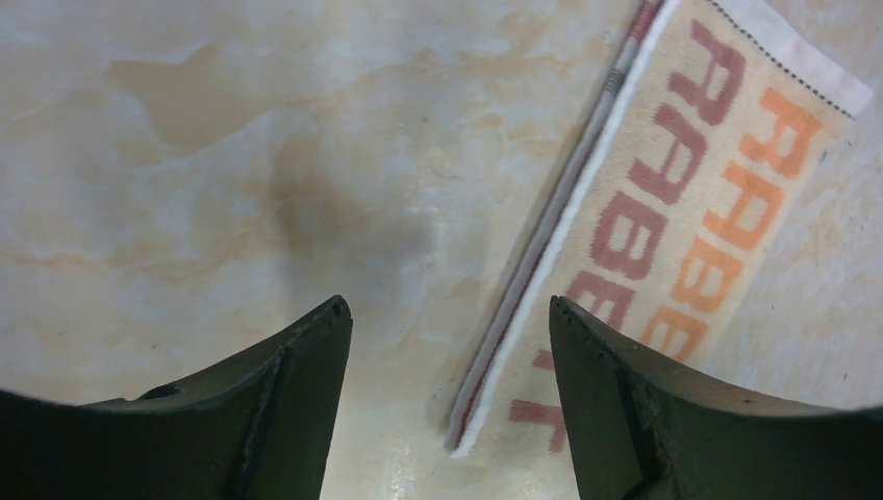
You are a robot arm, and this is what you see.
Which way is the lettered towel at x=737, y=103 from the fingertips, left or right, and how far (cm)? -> About 14.3 cm to the right.
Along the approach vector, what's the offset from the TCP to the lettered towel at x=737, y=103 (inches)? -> 4.6 in or so.
